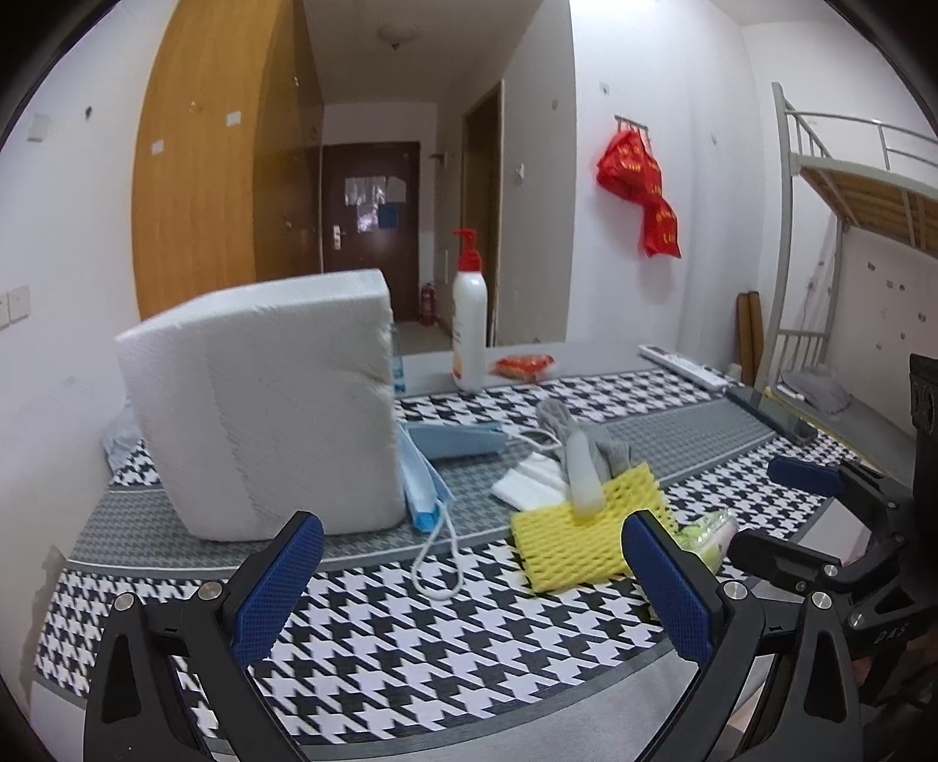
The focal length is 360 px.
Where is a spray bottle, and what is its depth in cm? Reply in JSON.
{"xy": [470, 295], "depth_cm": 40.1}
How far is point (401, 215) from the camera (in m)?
3.360
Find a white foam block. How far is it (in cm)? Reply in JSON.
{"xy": [262, 393], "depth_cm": 17.4}
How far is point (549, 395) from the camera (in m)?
0.450
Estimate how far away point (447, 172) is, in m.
2.841
